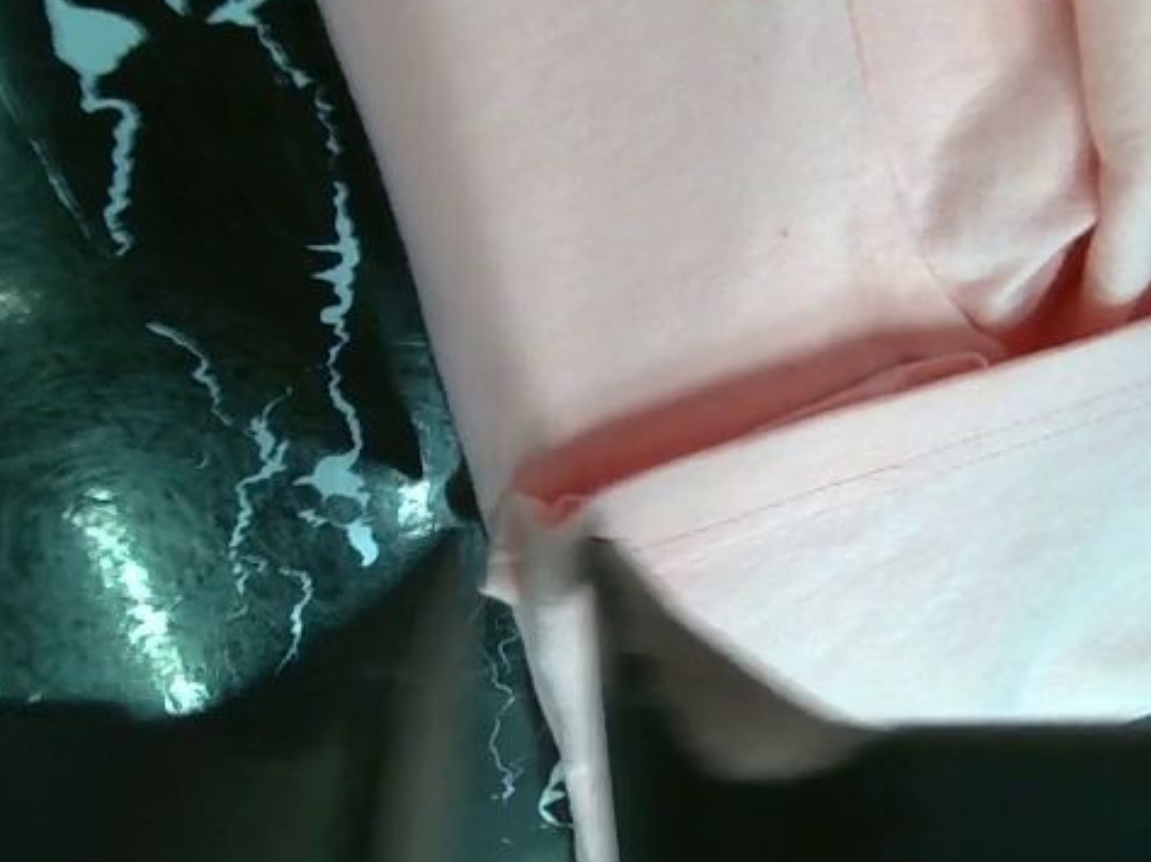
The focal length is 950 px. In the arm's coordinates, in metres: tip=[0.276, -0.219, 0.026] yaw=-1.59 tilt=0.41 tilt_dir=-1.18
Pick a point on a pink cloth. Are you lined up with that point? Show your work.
Pink cloth: at (851, 193)
Spot straight below the gripper: (525, 561)
Error right in the image ≈ 0.049 m
Error up in the image ≈ 0.054 m
Image right, in the arm's axes = (cos(yaw), sin(yaw)) = (cos(-1.59), sin(-1.59)) = (-0.019, -1.000)
Image up, in the arm's axes = (-sin(yaw), cos(yaw)) = (1.000, -0.019)
Move = error right × image right + error up × image up = 0.049 × (-0.019, -1.000) + 0.054 × (1.000, -0.019) = (0.053, -0.050) m
New position = tip + move = (0.276, -0.219) + (0.053, -0.050) = (0.329, -0.269) m
Distance to move = √(0.053² + (-0.050)²) = 0.073 m
Lined up (within 0.02 m)? 0.073 ≥ 0.02, so no
